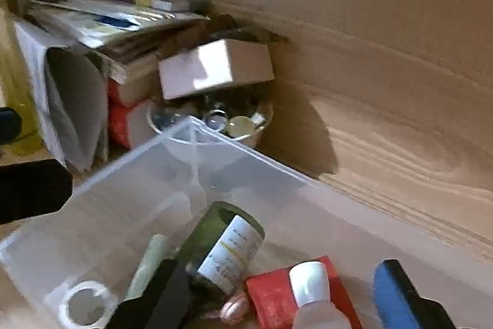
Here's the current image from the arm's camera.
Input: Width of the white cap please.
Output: approx. 2.1 centimeters
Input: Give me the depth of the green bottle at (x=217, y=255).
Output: approx. 20.3 centimeters
